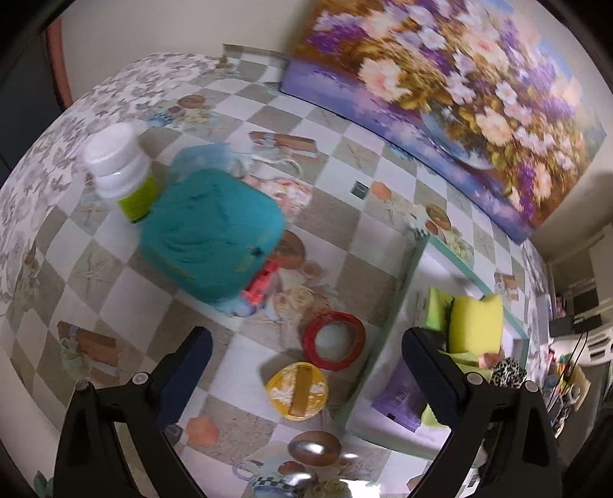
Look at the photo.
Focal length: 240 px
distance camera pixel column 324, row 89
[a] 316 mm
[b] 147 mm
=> [a]
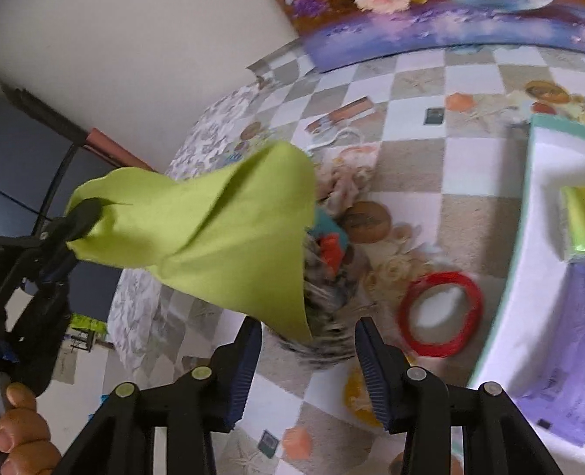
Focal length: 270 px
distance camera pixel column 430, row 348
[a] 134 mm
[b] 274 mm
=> [a]
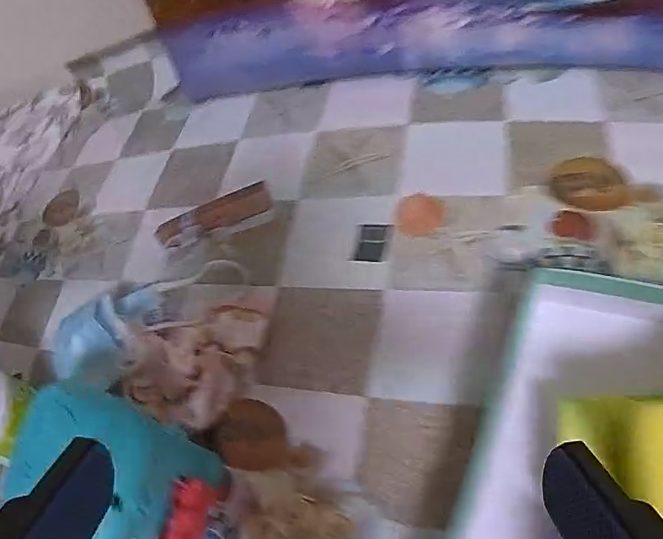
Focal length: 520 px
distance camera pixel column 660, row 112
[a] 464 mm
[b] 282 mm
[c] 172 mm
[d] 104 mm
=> [b]
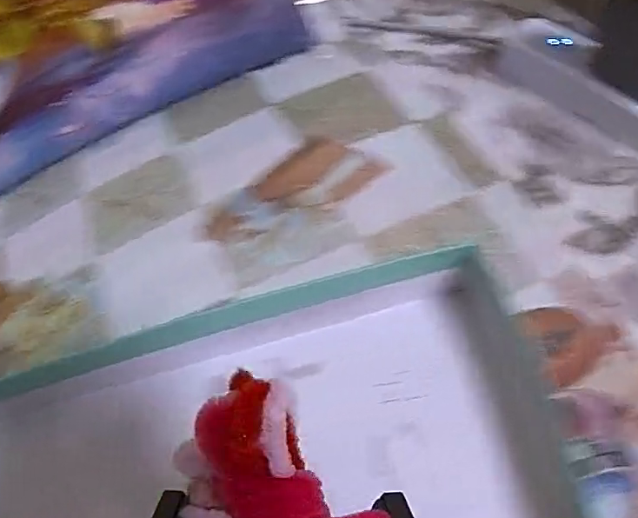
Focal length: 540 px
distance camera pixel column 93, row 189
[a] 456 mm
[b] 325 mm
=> [b]
